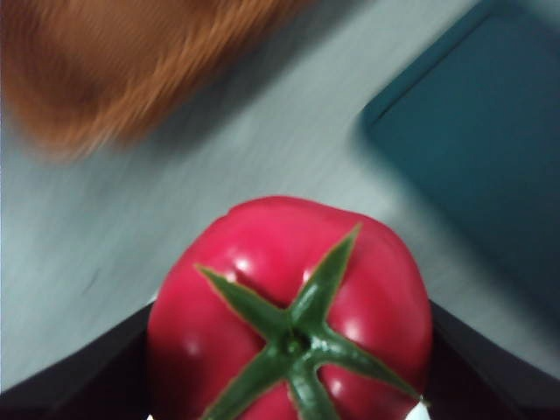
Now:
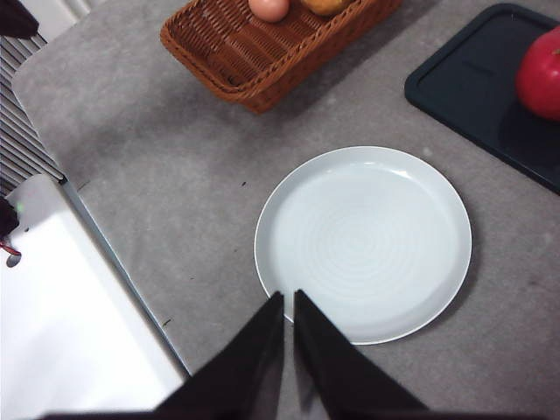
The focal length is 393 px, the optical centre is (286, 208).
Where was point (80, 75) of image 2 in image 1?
out of view
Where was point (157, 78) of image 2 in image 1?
out of view
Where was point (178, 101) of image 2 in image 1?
out of view
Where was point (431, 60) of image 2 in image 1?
[401, 79]
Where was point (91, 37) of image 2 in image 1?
out of view
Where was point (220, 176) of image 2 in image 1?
[57, 262]
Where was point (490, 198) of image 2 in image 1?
hidden
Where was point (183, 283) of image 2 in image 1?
out of view
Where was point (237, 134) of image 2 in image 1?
[87, 182]
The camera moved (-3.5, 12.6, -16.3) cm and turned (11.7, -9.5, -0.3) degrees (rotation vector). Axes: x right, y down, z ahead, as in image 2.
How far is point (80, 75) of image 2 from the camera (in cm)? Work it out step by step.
Match in image 1: out of view, so can't triangulate
Depth ~ 59.3 cm
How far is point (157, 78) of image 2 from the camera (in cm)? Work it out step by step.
Match in image 1: out of view, so can't triangulate
Depth ~ 54.2 cm
